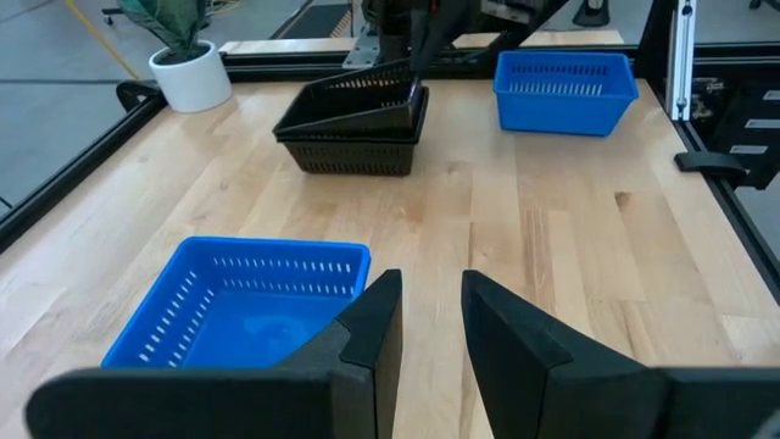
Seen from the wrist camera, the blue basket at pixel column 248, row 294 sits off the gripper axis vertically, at 12 centimeters down.
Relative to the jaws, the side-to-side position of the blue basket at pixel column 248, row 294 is 14 centimeters to the left.
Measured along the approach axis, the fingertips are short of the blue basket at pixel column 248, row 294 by 20 centimeters.
